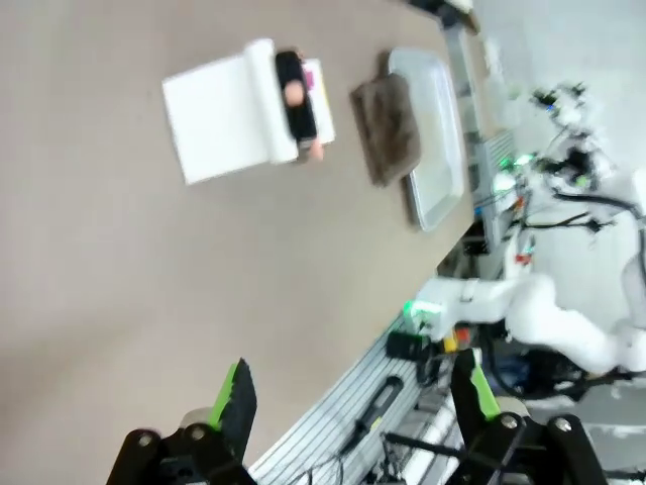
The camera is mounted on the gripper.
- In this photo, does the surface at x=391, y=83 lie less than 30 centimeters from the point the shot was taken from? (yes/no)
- no
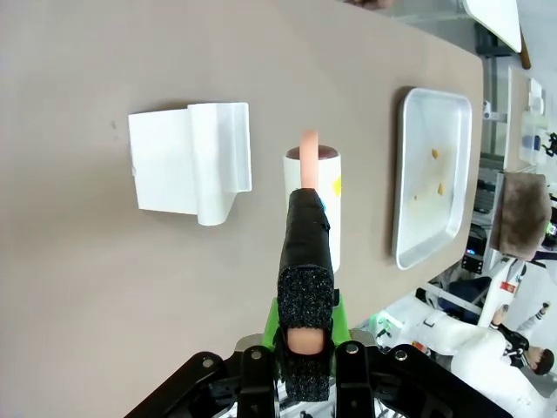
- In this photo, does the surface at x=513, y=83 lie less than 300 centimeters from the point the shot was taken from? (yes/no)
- yes
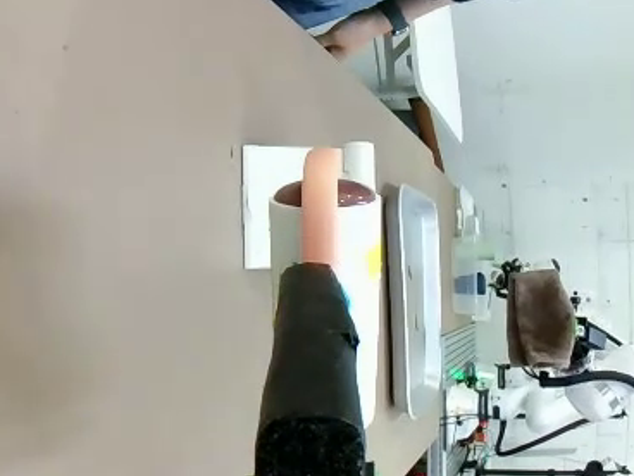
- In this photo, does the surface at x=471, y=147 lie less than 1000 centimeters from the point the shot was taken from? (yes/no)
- yes
